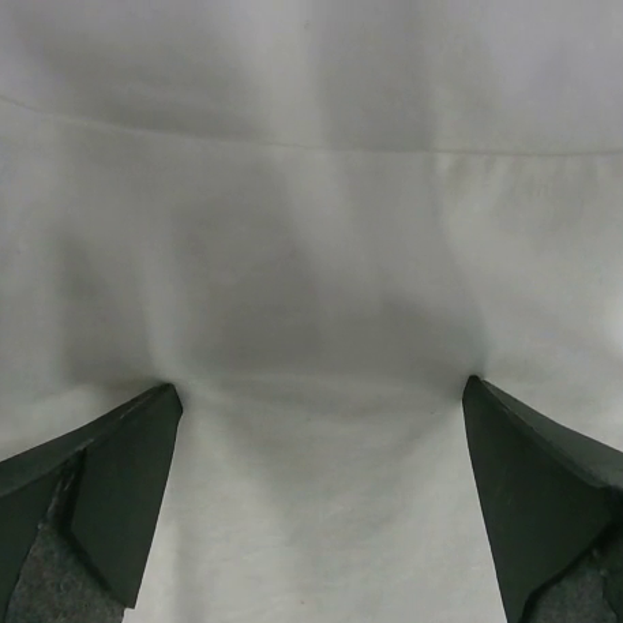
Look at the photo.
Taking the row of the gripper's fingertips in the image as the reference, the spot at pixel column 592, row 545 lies below it.
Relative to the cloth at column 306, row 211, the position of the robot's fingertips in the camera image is lower.
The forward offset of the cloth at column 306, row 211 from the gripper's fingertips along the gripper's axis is 2.9 centimeters.
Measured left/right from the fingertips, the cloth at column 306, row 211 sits 0.3 centimeters left.
